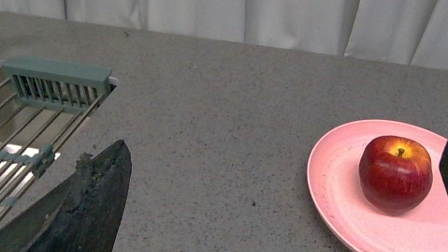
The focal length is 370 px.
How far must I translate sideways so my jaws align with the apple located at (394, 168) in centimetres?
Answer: right by 14.3 cm
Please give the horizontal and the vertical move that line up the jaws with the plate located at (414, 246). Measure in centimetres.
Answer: right by 16.6 cm and down by 27.6 cm
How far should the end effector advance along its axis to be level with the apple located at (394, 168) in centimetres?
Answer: about 21.2 cm
